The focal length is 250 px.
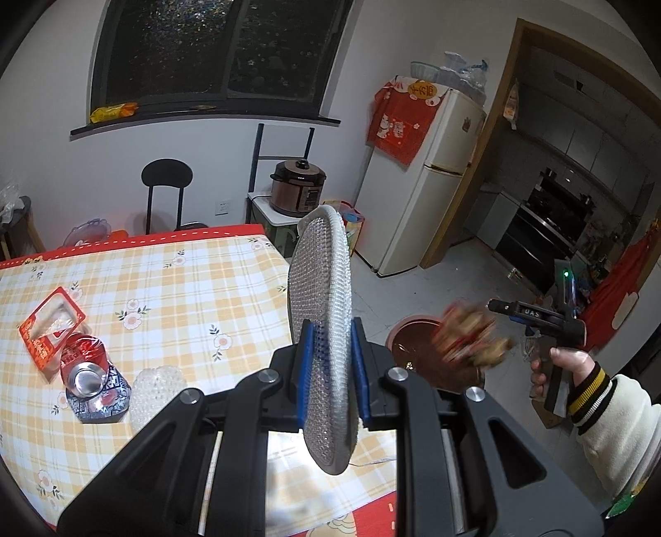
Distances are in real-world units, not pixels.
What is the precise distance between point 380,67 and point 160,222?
1.703m

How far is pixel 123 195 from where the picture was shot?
96.8 centimetres

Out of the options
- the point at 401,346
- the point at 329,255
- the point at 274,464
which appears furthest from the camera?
the point at 401,346

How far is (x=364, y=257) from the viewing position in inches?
75.42

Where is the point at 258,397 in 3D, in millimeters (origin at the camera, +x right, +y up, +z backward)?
(-22, -40, -67)

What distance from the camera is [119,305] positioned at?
347 millimetres

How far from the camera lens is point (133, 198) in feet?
3.340

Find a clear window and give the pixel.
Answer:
[50, 327]

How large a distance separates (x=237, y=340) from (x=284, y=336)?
80 millimetres

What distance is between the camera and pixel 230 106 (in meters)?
1.112

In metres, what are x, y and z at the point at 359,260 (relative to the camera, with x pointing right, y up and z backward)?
(0.217, 0.036, -1.945)

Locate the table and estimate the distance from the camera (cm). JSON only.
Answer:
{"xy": [186, 290], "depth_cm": 42.8}

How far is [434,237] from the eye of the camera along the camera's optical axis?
192.1 cm

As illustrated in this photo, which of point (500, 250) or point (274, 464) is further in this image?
point (500, 250)

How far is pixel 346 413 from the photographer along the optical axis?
0.091 meters

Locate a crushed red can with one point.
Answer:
(84, 367)

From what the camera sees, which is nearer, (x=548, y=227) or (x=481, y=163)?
(x=481, y=163)

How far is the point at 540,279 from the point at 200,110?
359.3 centimetres

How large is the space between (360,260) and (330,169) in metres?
0.721

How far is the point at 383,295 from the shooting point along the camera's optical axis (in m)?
1.705
